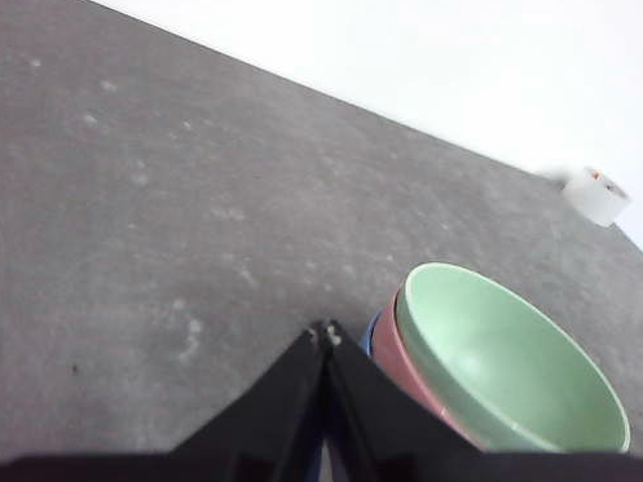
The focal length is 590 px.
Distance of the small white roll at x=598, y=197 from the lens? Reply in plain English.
About 1089 mm.
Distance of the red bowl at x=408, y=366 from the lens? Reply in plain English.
About 313 mm.
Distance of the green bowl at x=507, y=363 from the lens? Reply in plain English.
About 420 mm.
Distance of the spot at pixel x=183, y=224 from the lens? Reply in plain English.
About 479 mm.
